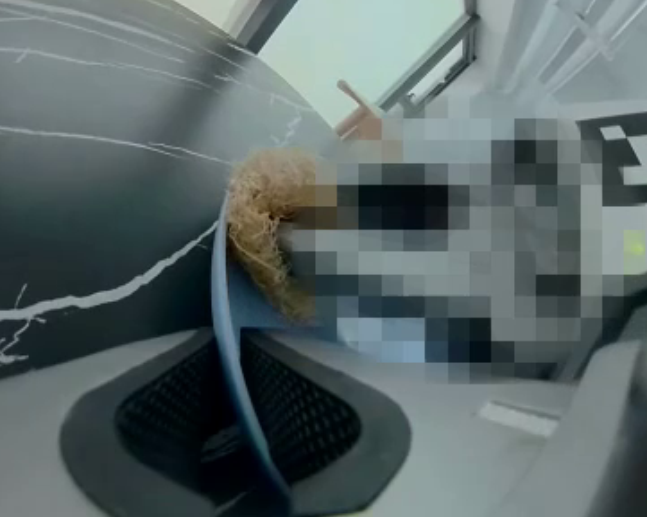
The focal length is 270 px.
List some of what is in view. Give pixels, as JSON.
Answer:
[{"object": "sponge", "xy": [269, 214]}]

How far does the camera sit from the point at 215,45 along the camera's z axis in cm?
28.1

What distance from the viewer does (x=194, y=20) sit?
281mm

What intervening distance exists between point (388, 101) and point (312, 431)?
2.560m

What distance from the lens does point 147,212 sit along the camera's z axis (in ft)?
0.361

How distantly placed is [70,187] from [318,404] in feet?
0.421

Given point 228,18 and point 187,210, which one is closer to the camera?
point 187,210

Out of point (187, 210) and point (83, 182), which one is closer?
point (83, 182)

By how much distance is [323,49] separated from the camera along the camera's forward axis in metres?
1.090

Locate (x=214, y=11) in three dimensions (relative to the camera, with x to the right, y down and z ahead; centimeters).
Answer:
(-28.6, -76.6, 57.9)

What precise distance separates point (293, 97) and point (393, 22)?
141.4 centimetres

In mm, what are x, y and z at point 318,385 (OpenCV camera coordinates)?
(0, 37, 80)

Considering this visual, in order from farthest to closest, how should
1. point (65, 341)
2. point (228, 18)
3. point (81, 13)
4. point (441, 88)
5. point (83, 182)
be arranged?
1. point (441, 88)
2. point (228, 18)
3. point (81, 13)
4. point (83, 182)
5. point (65, 341)

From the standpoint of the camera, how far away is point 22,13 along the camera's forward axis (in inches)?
2.48

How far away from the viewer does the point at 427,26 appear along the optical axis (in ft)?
4.830

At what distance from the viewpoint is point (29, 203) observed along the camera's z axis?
0.209 ft

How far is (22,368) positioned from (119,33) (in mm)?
275

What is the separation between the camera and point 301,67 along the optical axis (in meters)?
1.119
